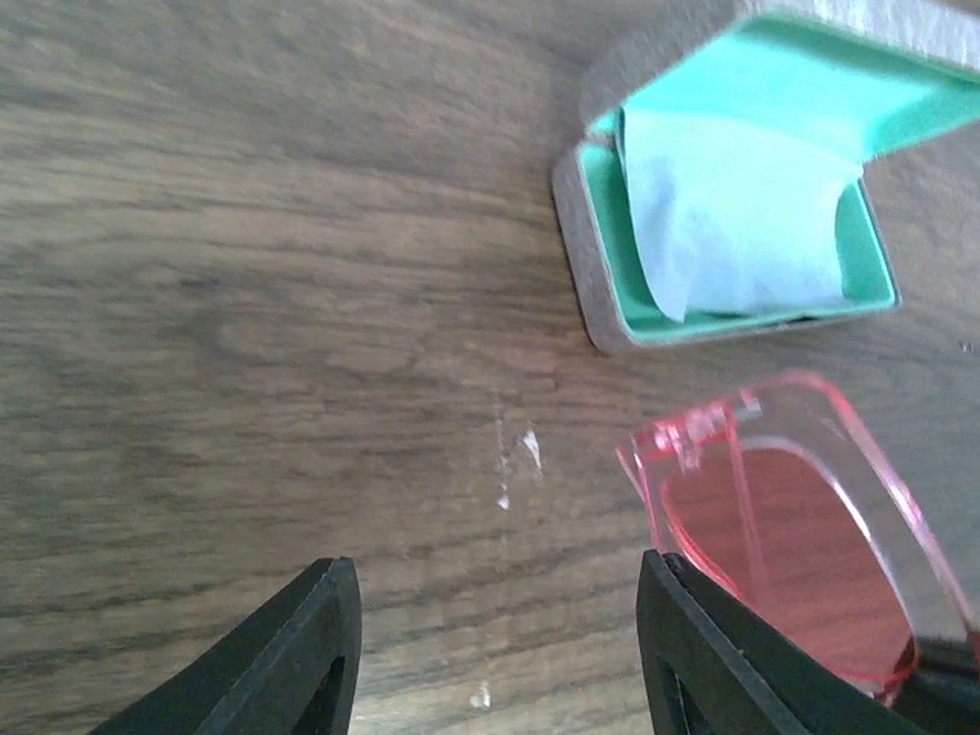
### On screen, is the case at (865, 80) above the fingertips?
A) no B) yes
B

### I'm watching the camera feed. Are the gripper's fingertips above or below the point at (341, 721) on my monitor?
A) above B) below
A

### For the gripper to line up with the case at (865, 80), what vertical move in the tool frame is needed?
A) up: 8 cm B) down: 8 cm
A

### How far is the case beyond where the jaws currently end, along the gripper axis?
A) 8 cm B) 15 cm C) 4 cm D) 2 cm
B

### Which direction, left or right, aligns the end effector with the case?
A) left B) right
B

